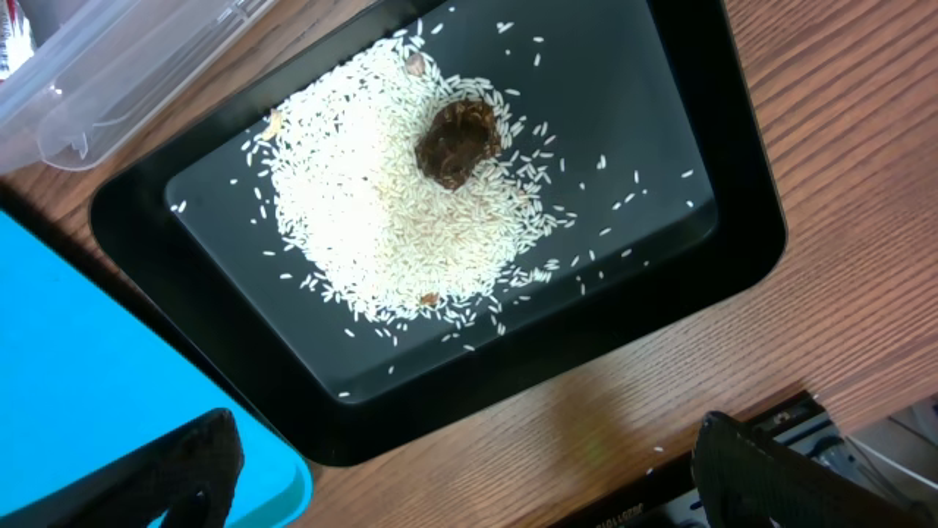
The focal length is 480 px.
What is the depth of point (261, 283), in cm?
26.1
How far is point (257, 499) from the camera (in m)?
0.333
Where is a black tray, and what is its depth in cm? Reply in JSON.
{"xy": [708, 244], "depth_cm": 25.5}
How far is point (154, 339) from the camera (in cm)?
26.4
